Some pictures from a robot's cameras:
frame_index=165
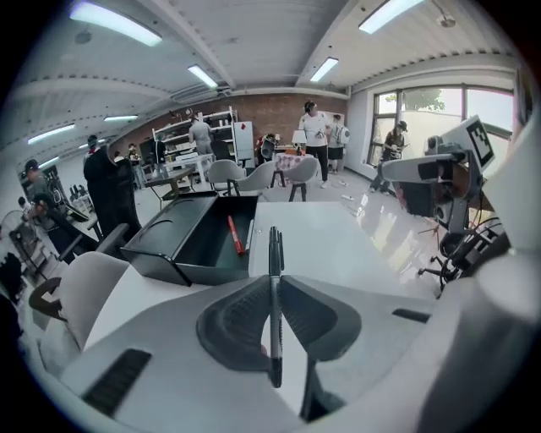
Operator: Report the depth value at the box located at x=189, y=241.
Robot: 0.206m
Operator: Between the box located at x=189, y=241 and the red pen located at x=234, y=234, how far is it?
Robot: 0.100m
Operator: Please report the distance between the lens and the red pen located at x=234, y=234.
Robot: 0.283m
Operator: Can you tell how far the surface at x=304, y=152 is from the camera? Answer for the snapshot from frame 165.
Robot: 1.908m
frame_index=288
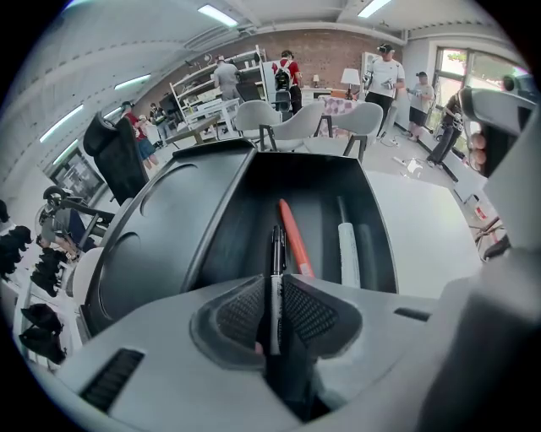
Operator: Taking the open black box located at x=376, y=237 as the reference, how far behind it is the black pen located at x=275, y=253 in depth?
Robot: 0.041m
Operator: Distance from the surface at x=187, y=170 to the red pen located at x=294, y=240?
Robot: 0.143m
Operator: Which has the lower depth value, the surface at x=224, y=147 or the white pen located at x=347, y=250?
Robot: the white pen located at x=347, y=250
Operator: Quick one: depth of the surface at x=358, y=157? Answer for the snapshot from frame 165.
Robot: 3.418m
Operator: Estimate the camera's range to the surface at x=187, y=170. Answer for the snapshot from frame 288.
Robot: 0.128m
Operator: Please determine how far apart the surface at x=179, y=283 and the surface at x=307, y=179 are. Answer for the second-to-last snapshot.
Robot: 1.248m
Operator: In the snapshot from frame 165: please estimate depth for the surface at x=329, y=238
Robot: 0.291m
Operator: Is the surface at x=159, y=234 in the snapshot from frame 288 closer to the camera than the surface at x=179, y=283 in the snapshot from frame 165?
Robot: yes
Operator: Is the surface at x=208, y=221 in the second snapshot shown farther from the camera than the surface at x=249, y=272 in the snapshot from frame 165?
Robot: no
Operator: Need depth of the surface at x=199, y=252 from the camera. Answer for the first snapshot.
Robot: 0.231m
